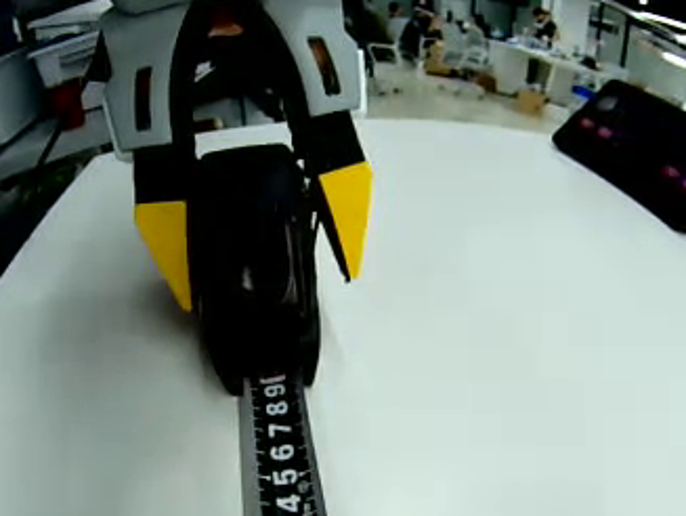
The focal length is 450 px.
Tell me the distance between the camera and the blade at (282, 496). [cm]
12.4
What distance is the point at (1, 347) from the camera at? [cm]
19.9
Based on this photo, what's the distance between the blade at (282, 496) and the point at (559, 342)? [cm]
15.4
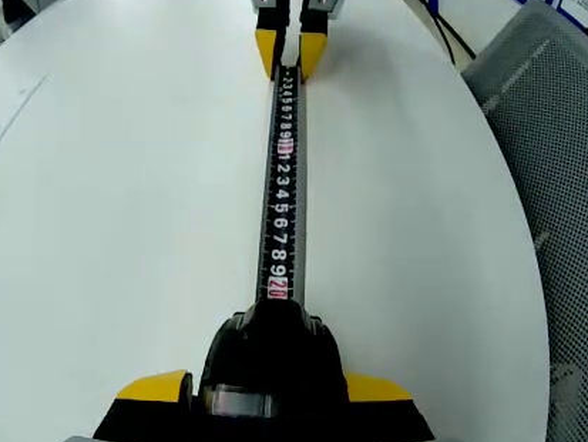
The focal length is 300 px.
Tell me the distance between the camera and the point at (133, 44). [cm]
32.9
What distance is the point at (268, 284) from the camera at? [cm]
16.8
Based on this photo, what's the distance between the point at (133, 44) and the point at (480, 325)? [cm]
50.1
